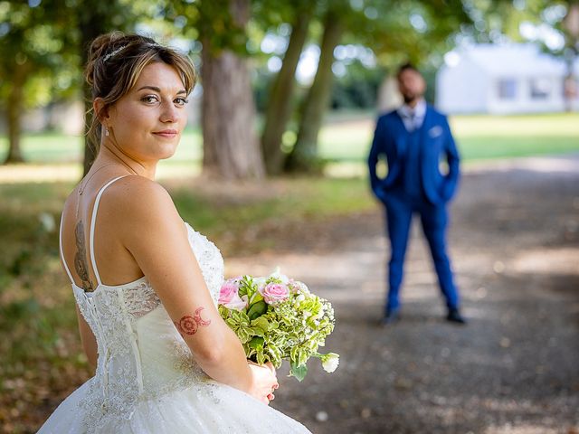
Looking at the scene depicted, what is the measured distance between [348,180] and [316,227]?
25.2 ft

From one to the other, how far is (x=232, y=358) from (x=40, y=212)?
43.2ft

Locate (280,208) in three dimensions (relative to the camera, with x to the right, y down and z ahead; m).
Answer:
(-0.19, -0.17, 16.08)

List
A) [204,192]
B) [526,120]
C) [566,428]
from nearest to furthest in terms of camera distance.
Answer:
[566,428]
[204,192]
[526,120]

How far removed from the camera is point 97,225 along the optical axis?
7.69 ft

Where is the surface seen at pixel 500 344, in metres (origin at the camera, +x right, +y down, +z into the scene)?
(1.90, 1.14, 7.20)

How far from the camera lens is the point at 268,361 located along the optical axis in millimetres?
2699

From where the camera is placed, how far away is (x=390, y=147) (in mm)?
7586

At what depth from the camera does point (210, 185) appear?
17.4 m

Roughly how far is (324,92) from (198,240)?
21.4 meters

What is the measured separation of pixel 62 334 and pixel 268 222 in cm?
726

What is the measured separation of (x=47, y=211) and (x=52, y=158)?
17.9 metres

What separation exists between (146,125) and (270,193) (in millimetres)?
15185

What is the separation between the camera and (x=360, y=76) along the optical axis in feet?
115

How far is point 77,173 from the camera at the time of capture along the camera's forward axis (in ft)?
80.4

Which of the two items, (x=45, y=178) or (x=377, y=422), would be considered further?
(x=45, y=178)

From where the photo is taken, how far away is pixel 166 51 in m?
2.48

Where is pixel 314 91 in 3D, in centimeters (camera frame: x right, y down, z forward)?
(73, -368, 2353)

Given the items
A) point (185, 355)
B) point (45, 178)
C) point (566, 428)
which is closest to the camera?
point (185, 355)

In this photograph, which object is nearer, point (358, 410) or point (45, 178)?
point (358, 410)

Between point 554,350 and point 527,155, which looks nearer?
point 554,350

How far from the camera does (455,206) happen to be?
16469 millimetres

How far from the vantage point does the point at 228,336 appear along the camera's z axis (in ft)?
7.86
